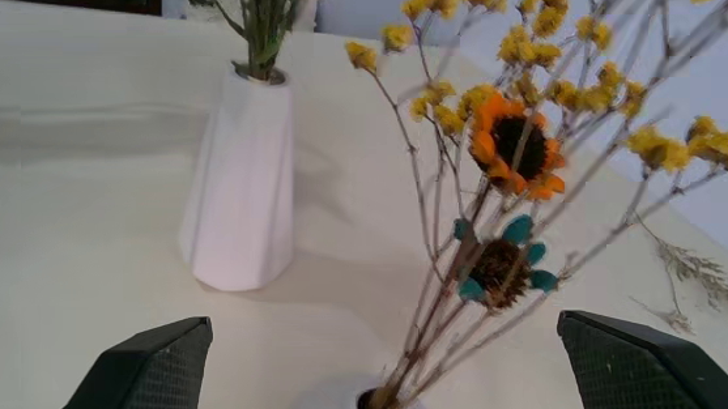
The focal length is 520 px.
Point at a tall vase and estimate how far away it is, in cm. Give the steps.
Location: (234, 239)
Edges: (235, 71), (235, 290)
Size in pixels = 290 - 71 = 219 px
Physical size ≈ 14.0 cm
Distance from the camera = focal length × physical size / size in pixels = 520 × 14.0 / 219 = 33.2 cm
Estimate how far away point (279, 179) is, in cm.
32.6
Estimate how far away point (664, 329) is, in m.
0.453
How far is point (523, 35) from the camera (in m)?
0.158
